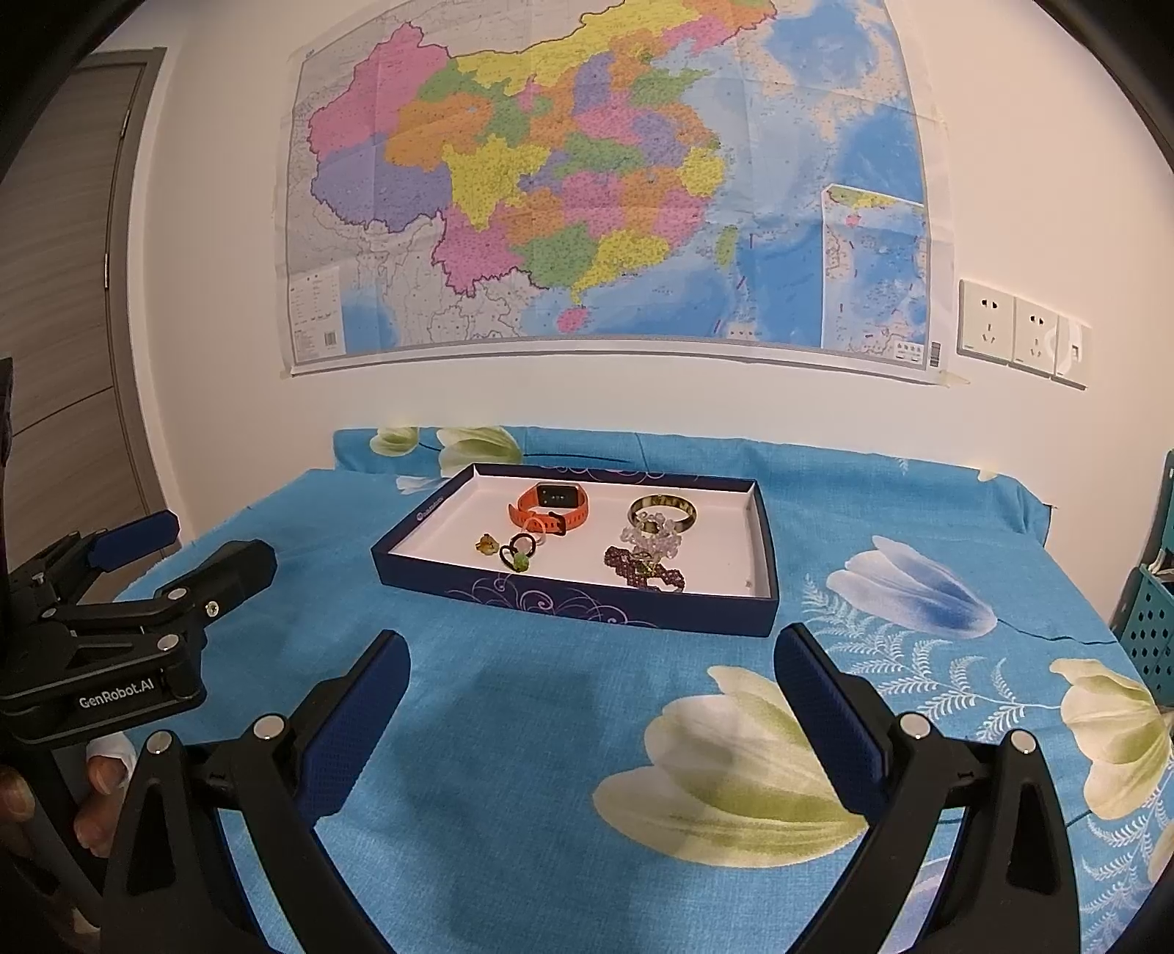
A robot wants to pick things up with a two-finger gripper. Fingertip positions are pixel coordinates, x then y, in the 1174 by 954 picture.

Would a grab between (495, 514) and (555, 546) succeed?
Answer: No

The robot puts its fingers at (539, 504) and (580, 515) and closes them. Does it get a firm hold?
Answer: No

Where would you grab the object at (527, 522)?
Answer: [[500, 517], [597, 510]]

